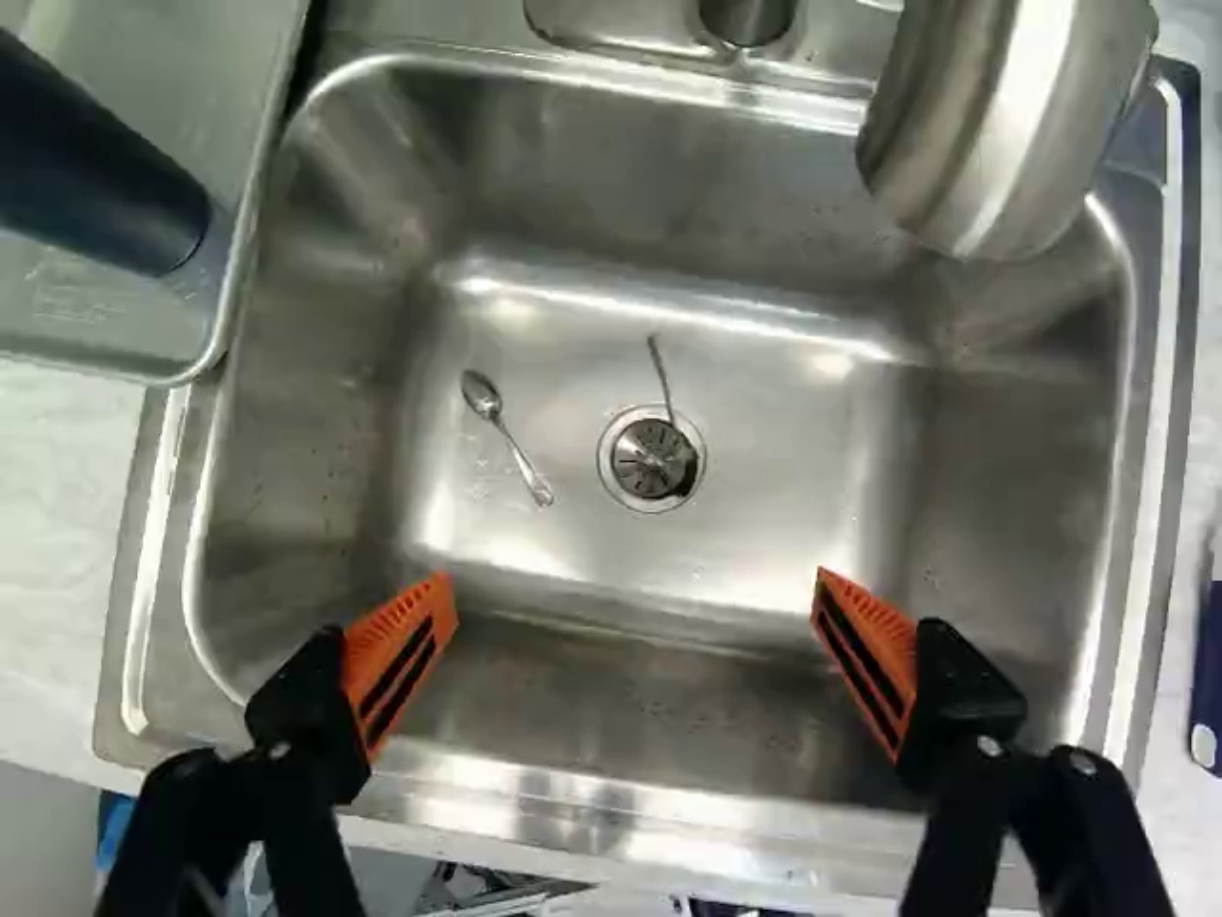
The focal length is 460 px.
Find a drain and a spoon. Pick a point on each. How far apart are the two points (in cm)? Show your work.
Drain: at (652, 457), depth ≈ 48.2 cm
Spoon: at (482, 396), depth ≈ 47.1 cm
Gap across the image ≈ 18.6 cm
Depth gap = 48.2 − 47.1 = 1.1 cm
Total distance = √(gap across the image² + depth gap²) = √(18.6² + 1.1²) = 18.6 cm
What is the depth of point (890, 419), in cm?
45.9
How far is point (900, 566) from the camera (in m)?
0.44
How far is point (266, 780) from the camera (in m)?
0.10
